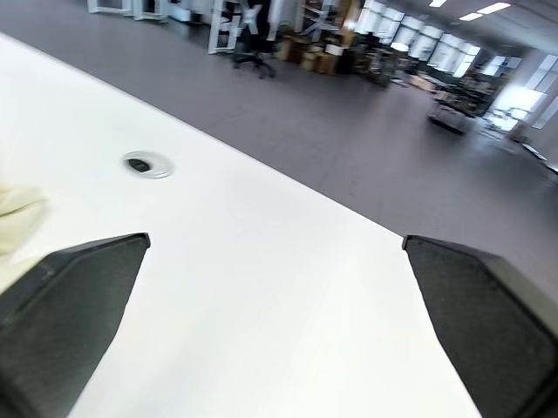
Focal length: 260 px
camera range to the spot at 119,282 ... 8.2 centimetres
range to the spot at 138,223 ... 26.5 centimetres
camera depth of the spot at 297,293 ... 26.7 centimetres
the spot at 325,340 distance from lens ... 24.0 centimetres
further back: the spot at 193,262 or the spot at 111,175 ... the spot at 111,175
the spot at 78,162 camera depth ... 29.7 centimetres
